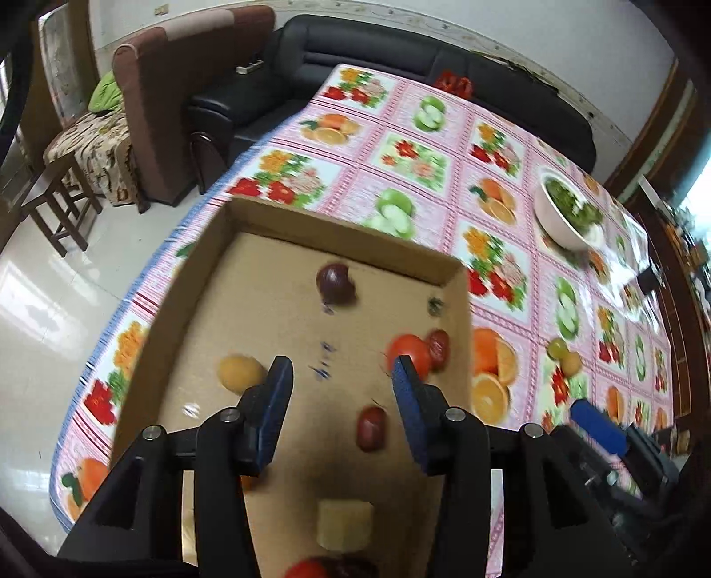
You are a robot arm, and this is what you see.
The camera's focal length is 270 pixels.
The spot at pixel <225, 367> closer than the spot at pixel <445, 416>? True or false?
False
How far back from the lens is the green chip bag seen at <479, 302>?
Not in frame
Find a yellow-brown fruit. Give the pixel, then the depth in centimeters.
<240, 372>, 15.2 cm
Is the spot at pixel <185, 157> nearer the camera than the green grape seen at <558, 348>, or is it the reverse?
The green grape seen at <558, 348>
